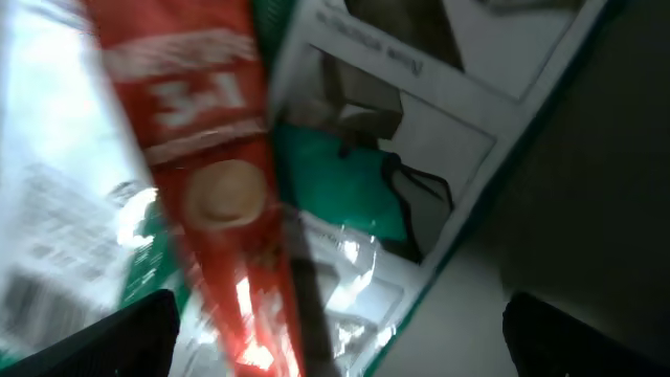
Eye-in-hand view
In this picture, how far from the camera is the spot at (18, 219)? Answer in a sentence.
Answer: In camera coordinates, the spot at (18, 219) has a depth of 10.2 cm.
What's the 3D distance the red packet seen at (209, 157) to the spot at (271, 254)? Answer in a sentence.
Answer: Going straight from the red packet seen at (209, 157) to the spot at (271, 254) covers 2.9 cm.
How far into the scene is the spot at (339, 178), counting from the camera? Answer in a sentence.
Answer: The camera sees the spot at (339, 178) at a depth of 8.6 cm.
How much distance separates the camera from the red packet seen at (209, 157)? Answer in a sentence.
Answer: The red packet seen at (209, 157) has a depth from the camera of 7.9 cm.
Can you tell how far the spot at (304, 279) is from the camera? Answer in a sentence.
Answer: The spot at (304, 279) appears at a camera distance of 9.5 cm.
